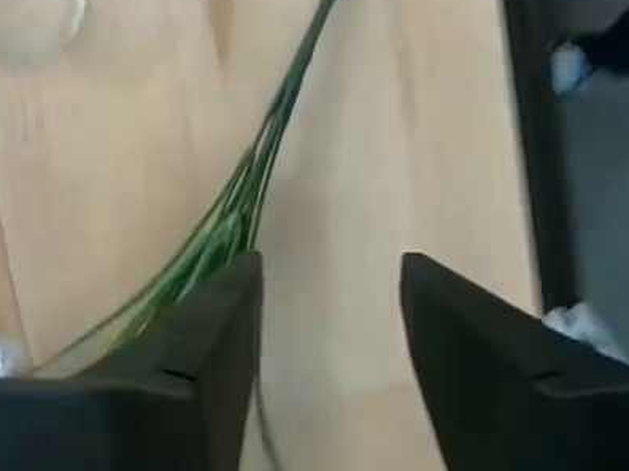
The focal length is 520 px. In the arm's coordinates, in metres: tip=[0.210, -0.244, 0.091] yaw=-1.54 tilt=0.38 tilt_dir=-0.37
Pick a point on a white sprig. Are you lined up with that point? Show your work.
White sprig: pixel (240, 202)
Going straight down, the gripper lands at: (278, 236)
Error right in the image ≈ -0.016 m
Error up in the image ≈ 0.013 m
Image right, in the arm's axes = (cos(yaw), sin(yaw)) = (cos(-1.54), sin(-1.54)) = (0.031, -1.000)
Image up, in the arm's axes = (-sin(yaw), cos(yaw)) = (1.000, 0.031)
Move = error right × image right + error up × image up = -0.016 × (0.031, -1.000) + 0.013 × (1.000, 0.031) = (0.013, 0.016) m
New position = tip + move = (0.210, -0.244) + (0.013, 0.016) = (0.223, -0.228) m
Distance to move = √(0.013² + 0.016²) = 0.021 m
Lined up (within 0.02 m)? 0.021 ≥ 0.02, so no
